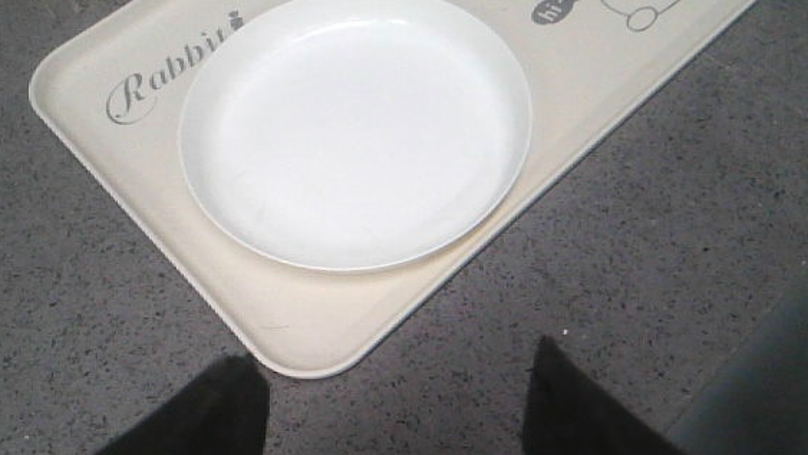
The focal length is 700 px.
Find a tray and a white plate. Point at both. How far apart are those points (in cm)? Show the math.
Tray: pixel (600, 15), depth ≈ 41.5 cm
White plate: pixel (358, 125), depth ≈ 38.4 cm
Difference in the image plane ≈ 15.7 cm
Depth difference = 41.5 − 38.4 = 3.1 cm
Straight-line distance = √(difference in the image plane² + depth difference²) = √(15.7² + 3.1²) = 16.0 cm
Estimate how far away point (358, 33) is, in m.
0.414
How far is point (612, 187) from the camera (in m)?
0.360
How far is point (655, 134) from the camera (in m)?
0.373
